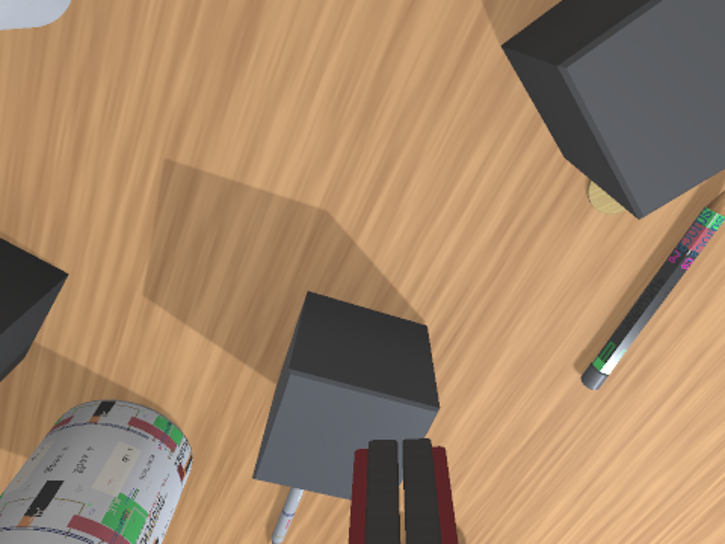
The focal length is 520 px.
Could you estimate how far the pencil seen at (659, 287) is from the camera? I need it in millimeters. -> 207 millimeters.
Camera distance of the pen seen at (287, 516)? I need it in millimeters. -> 277 millimeters.
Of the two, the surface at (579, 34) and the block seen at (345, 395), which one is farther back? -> The block seen at (345, 395).
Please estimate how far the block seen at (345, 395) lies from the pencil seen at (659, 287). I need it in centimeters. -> 13.7 centimeters.
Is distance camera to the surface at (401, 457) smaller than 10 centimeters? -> No.
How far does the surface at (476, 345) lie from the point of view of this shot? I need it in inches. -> 9.1 inches.
